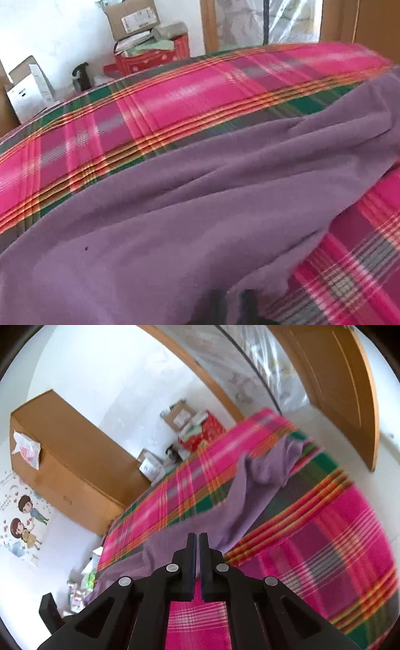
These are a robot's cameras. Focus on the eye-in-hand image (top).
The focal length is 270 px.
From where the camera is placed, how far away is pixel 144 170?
19.2cm

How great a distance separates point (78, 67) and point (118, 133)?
1.101 m

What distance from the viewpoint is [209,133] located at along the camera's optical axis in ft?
0.819

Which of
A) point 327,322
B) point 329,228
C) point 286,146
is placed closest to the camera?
point 327,322

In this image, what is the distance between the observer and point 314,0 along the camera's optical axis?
59.07 inches

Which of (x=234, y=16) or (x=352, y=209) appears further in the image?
(x=234, y=16)

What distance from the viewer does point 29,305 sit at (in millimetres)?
127

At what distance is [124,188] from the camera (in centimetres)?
18.3

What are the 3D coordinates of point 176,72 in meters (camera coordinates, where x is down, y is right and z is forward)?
(-0.129, -0.035, 0.371)

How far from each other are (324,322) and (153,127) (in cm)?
22.6

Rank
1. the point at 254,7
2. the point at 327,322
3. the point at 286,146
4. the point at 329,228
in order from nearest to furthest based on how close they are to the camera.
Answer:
1. the point at 327,322
2. the point at 329,228
3. the point at 286,146
4. the point at 254,7

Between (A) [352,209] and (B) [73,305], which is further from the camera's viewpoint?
(A) [352,209]

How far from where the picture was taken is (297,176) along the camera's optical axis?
0.583ft

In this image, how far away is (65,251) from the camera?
156 mm

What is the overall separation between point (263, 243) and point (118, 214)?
9.7 cm

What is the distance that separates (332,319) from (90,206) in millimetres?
169

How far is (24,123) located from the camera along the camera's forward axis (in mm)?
363

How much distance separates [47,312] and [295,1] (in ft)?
6.425

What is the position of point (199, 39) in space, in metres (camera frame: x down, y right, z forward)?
(-0.626, -0.020, 1.287)

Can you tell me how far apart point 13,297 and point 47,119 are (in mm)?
278

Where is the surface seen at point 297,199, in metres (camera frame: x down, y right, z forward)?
(0.022, 0.060, 0.161)

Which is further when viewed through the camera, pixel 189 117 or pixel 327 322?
pixel 189 117

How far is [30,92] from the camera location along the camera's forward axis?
1.045 m
